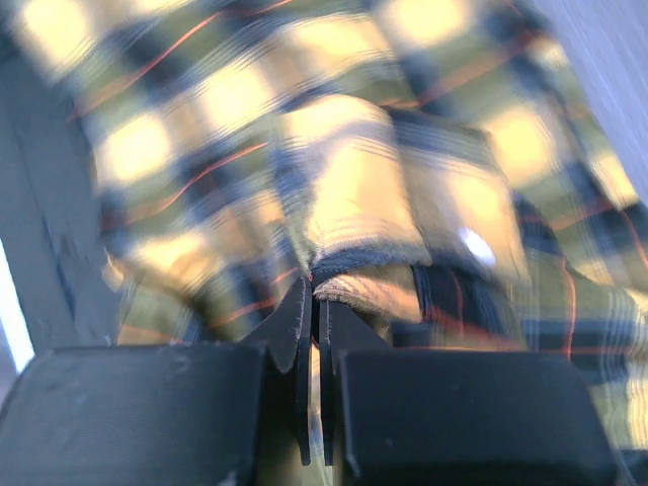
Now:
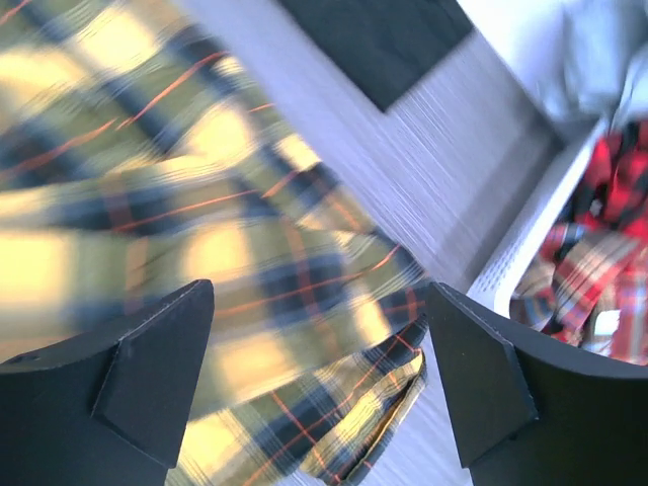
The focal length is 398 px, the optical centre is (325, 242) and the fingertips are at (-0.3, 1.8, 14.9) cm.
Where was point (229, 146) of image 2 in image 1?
[519, 155]
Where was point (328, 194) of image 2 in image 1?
[636, 244]
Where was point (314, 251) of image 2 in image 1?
[592, 311]
